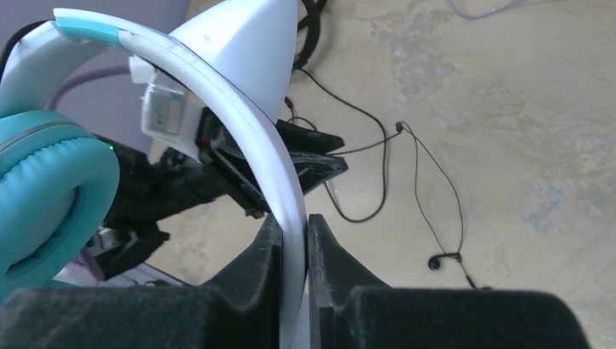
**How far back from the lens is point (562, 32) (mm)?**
467 mm

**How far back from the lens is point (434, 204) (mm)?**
505 mm

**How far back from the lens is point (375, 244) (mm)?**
535 mm

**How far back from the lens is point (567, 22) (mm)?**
466 mm

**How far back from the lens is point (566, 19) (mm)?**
468 mm

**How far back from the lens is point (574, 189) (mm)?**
430 mm

